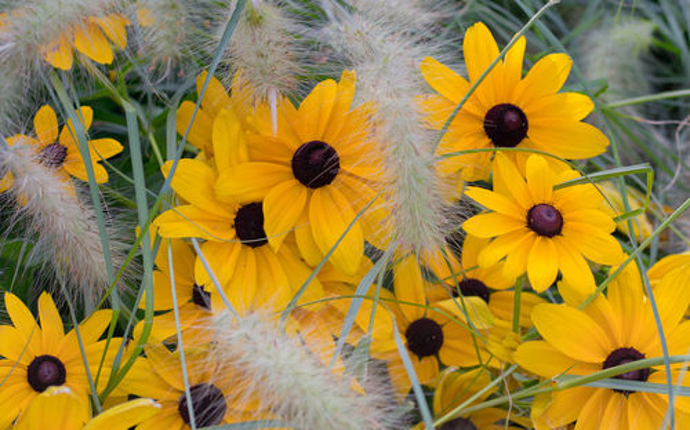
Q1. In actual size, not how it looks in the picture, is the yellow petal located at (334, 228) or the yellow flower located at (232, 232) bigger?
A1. Probably the yellow flower.

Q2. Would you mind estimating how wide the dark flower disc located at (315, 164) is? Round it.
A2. Approximately 2 cm.

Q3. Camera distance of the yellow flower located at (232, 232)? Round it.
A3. 47 cm or so.

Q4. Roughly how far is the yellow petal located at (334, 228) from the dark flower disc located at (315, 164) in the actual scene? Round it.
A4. Approximately 3 cm.

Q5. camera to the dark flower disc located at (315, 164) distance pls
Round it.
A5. The dark flower disc located at (315, 164) sits about 47 cm away.

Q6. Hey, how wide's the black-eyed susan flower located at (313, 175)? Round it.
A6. It's about 7 cm across.

